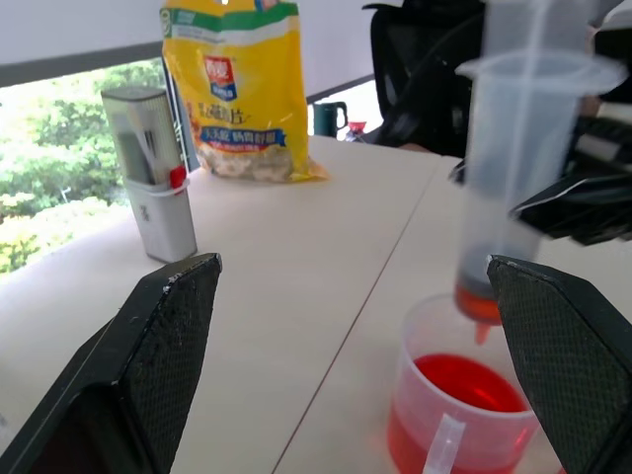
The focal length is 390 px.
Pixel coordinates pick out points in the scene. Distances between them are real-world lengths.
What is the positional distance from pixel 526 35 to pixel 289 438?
28.0cm

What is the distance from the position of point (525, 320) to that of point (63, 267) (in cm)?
48.7

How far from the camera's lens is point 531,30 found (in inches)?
5.44

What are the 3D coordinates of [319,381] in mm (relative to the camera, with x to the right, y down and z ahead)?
(3, 118, 323)

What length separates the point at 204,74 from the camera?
0.528 meters

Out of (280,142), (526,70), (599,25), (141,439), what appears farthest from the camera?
(280,142)

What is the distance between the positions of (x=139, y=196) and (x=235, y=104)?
0.656 ft

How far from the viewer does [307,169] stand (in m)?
0.623

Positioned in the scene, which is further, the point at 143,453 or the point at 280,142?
the point at 280,142

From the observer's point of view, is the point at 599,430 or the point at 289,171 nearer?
the point at 599,430

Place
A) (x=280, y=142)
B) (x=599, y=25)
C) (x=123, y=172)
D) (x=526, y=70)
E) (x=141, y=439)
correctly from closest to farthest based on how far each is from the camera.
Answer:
(x=141, y=439) < (x=526, y=70) < (x=599, y=25) < (x=123, y=172) < (x=280, y=142)

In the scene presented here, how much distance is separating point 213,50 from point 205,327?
1.664 feet

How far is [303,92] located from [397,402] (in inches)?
17.91

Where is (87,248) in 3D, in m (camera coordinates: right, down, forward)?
(-0.279, 0.010, 0.470)

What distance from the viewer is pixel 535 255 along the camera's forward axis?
182mm

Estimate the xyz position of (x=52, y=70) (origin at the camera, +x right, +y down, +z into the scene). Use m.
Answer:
(-0.402, -0.260, 0.584)

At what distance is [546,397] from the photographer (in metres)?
0.076

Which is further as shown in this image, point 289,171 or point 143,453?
point 289,171

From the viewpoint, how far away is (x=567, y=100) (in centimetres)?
14.0

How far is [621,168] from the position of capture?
17.1 centimetres

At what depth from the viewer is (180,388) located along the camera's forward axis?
7.3 centimetres

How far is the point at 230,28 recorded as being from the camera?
487 millimetres

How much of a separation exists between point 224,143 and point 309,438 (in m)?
0.427
